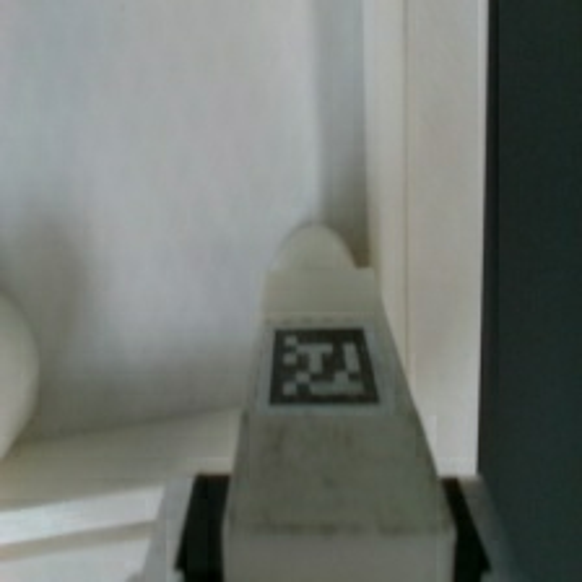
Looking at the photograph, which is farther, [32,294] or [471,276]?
[32,294]

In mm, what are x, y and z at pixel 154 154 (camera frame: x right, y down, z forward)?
(-45, -24, 132)

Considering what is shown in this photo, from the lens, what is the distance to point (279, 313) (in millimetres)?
100

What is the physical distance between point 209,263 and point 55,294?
5.3 cm

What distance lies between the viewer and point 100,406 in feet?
0.487

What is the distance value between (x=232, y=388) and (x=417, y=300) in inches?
2.65

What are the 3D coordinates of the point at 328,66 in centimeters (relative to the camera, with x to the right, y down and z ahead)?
(1.0, -3.9, 12.8)

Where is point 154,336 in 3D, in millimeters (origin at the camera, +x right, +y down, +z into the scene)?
(-49, 10, 144)

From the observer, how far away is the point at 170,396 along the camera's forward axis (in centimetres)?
14.7

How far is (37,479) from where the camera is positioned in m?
0.136

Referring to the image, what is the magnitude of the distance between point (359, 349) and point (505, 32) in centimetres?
8.3

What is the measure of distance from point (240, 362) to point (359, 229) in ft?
0.161

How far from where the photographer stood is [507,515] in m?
0.160

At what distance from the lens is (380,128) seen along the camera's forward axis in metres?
0.106

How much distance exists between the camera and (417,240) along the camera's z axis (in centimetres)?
11.2

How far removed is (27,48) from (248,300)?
3.19 inches

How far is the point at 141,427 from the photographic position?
0.485ft

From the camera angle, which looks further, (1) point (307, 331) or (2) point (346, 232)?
(2) point (346, 232)

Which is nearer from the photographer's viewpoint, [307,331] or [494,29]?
[307,331]

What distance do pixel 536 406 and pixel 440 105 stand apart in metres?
0.086

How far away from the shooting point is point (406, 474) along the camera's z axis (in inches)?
2.43
